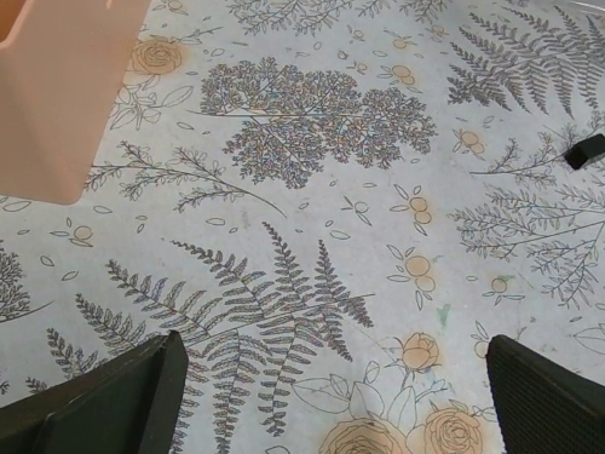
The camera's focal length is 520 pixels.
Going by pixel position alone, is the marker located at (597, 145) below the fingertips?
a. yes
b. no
b
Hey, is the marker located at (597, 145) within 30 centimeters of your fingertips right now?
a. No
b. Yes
b
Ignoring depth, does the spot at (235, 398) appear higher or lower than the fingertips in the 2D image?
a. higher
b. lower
b
